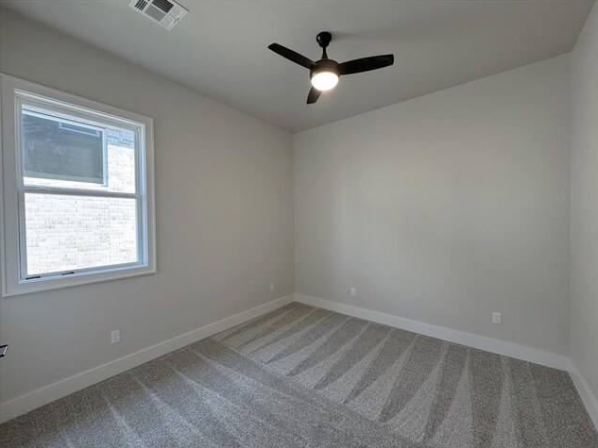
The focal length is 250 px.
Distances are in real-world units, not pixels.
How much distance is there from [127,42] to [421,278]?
3.77 metres

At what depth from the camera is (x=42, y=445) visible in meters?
1.59

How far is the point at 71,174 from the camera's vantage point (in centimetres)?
211

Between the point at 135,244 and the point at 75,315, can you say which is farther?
the point at 135,244

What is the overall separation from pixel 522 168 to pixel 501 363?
6.25 feet

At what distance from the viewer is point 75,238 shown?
2.12m

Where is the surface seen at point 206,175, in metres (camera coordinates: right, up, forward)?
(-1.11, 0.58, 3.01)

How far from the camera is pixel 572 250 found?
2.19m

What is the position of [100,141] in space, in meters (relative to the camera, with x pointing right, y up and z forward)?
(-1.79, 0.74, 2.28)

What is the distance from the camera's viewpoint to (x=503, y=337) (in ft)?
8.40

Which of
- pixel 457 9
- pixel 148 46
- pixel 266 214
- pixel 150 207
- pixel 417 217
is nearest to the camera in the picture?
pixel 457 9

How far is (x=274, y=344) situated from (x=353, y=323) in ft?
3.78

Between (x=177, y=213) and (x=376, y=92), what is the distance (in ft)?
8.69

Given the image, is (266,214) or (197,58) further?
(266,214)

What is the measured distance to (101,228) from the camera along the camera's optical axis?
7.45ft

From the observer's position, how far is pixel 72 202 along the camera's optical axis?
2.10 metres

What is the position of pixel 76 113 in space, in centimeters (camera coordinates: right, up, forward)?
(-187, 93, 213)

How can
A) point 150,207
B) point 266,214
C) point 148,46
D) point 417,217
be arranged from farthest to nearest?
point 266,214 > point 417,217 > point 150,207 > point 148,46

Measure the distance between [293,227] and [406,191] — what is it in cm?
190

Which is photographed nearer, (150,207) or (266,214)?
(150,207)

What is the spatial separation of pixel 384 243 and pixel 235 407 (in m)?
2.44

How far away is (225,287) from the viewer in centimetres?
323

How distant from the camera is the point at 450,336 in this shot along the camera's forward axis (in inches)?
112
